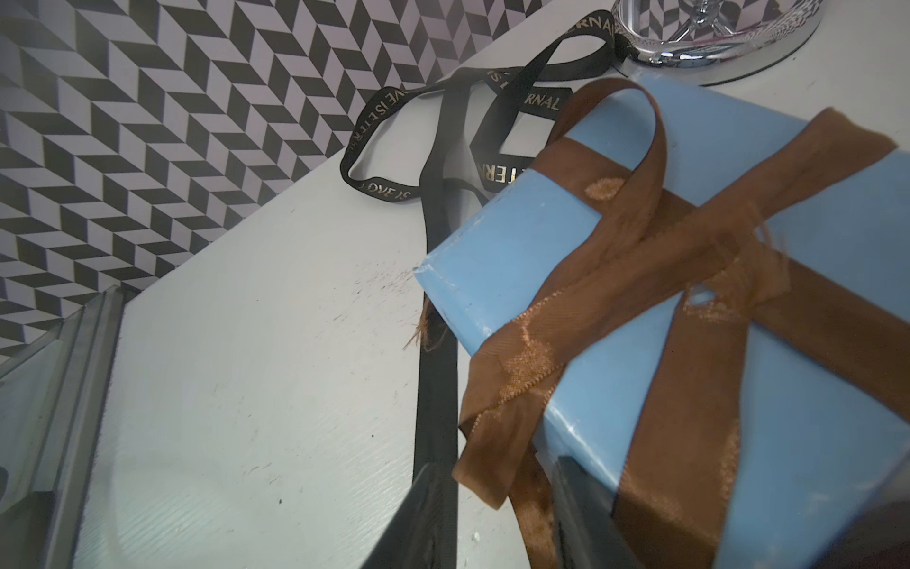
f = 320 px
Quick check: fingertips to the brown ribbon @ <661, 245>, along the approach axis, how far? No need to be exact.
Approx. 4 centimetres.

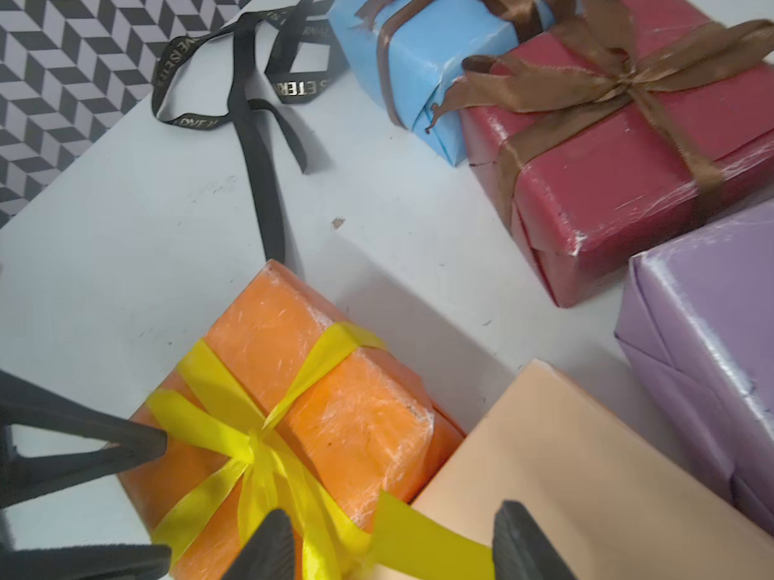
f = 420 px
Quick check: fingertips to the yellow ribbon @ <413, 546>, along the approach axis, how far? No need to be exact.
Approx. 5 centimetres.

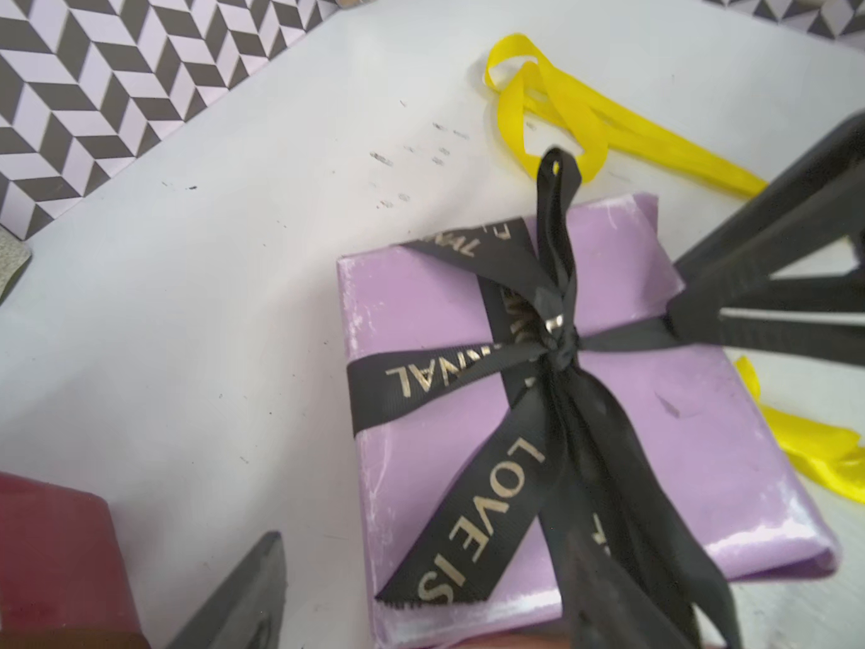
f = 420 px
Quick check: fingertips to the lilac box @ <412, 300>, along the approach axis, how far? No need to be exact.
Approx. 8 centimetres.

